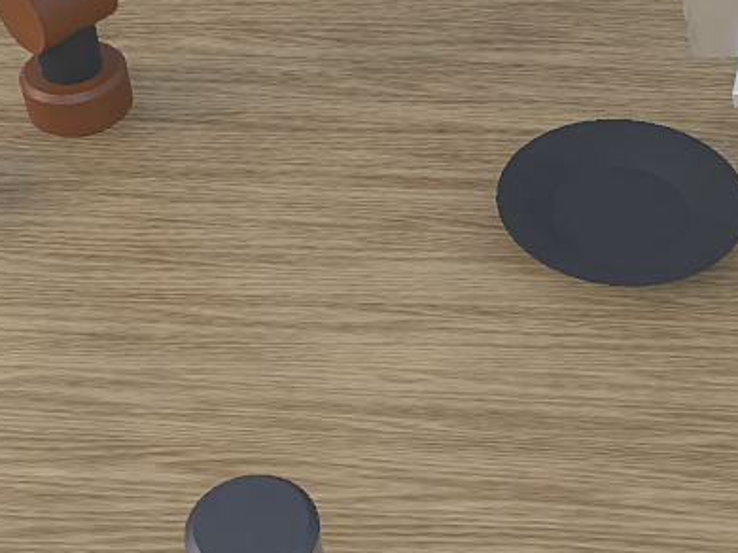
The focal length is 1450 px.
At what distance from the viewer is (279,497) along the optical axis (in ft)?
1.904

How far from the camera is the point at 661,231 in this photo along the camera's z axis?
86.4 cm

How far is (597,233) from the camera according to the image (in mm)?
866

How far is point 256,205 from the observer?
90.6 centimetres

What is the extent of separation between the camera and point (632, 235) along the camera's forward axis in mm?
863
